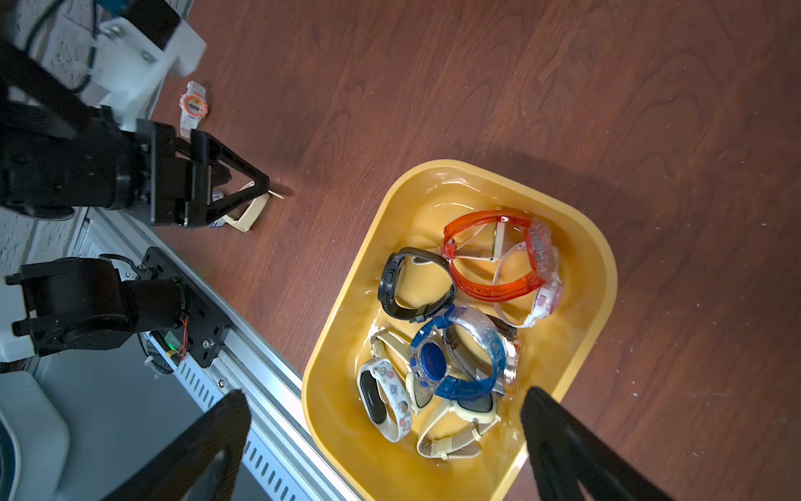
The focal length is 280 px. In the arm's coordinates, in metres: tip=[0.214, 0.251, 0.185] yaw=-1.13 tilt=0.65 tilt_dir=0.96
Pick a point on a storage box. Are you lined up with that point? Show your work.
Storage box: pixel (446, 188)
Spot straight below the gripper: (454, 326)
Error right in the picture: about -0.004 m
Error up in the picture: about 0.113 m
Picture right, in the arm's axes = (cos(yaw), sin(yaw)) = (cos(-1.13), sin(-1.13)) = (0.427, -0.904)
Picture up, in the arm's axes = (-sin(yaw), cos(yaw)) = (0.904, 0.427)
Move = error right * picture right + error up * picture up = -0.004 * (0.427, -0.904) + 0.113 * (0.904, 0.427) = (0.100, 0.052) m
Goal = tip + move = (0.214, 0.251) + (0.100, 0.052) = (0.314, 0.303) m
Distance to move = sqrt(0.100^2 + 0.052^2) = 0.113 m
Lined up (within 0.02 m)? 0.113 >= 0.02, so no
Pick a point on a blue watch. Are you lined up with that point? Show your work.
Blue watch: pixel (426, 355)
Spot straight below the gripper: (454, 326)
Error right in the picture: about -0.021 m
Error up in the picture: about -0.022 m
Picture right, in the arm's axes = (cos(yaw), sin(yaw)) = (cos(-1.13), sin(-1.13)) = (0.427, -0.904)
Picture up, in the arm's axes = (-sin(yaw), cos(yaw)) = (0.904, 0.427)
Move = error right * picture right + error up * picture up = -0.021 * (0.427, -0.904) + (-0.022) * (0.904, 0.427) = (-0.029, 0.010) m
Goal = tip + move = (0.214, 0.251) + (-0.029, 0.010) = (0.185, 0.261) m
Distance to move = sqrt((-0.029)^2 + 0.010^2) = 0.031 m
Lined up (within 0.02 m)? 0.031 >= 0.02, so no
